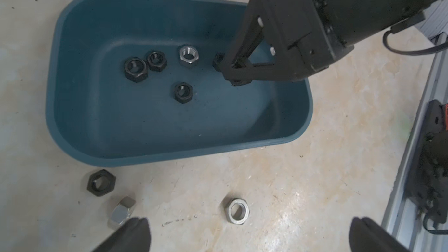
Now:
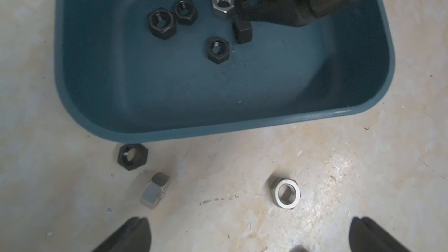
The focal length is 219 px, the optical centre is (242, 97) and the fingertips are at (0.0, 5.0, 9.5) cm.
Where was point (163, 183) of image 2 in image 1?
[130, 206]
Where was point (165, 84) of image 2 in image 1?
[136, 119]
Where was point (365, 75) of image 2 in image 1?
[295, 112]
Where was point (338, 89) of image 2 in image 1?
[279, 124]
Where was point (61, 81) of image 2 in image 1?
[51, 112]
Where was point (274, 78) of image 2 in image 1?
[229, 116]
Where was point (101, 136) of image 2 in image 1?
[81, 160]
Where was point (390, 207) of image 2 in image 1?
[321, 220]
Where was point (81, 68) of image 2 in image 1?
[65, 104]
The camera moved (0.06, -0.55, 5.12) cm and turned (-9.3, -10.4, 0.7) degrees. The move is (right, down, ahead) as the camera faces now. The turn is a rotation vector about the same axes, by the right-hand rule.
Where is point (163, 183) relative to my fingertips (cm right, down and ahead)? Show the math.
In image 1: (130, 206)
Lens distortion: small, but non-square pixels can throw off triangulation
Estimated depth ≈ 17.0 cm
Right of the camera ≈ -6.2 cm
Down from the camera ≈ 6.2 cm
From the fingertips = (right, down, depth) - fingertips = (-6.2, 6.2, 17.0) - (0.0, 5.0, 9.5) = (-6.2, 1.2, 7.5) cm
Between the fingers? no
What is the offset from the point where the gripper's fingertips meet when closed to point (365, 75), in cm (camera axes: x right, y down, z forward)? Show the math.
In image 1: (295, 112)
Lens distortion: small
Corrected for the turn = (295, 112) rotated by (9.3, 10.4, -0.7) degrees = (340, 75)
Disparity in x = 340 - 365 = -25 px
Pixels from centre = 340 - 242 = 98 px
Depth = (focal length · move right - pixels from centre · move ahead) / disparity = (219 · 0.06 - 98 · 5.12) / (-25) = (13.14 - 501.76) / (-25) = -488.62 / (-25) = 19.5 cm
Right of the camera = (x - centre x) · depth / focal length = (365 - 242) · 19.5 / 219 = 11.0 cm
Down from the camera = (y - centre y) · depth / focal length = (75 - 97) · 19.5 / 219 = -2.0 cm
From the fingertips = (right, down, depth) - fingertips = (11.0, -2.0, 19.5) - (0.0, 5.0, 9.5) = (11.0, -7.0, 10.0) cm
Between the fingers? no
